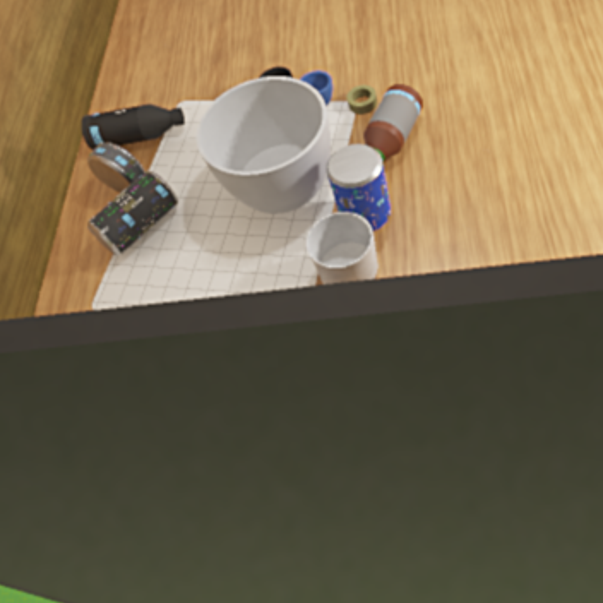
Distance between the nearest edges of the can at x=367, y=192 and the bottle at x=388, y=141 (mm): 34
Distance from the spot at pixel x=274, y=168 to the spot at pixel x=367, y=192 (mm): 125
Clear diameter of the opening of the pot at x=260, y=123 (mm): 176
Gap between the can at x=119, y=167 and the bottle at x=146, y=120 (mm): 43
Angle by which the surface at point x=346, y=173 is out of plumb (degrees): 88
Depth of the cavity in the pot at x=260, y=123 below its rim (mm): 114
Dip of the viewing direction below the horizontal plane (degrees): 57
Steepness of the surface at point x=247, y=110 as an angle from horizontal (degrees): 83
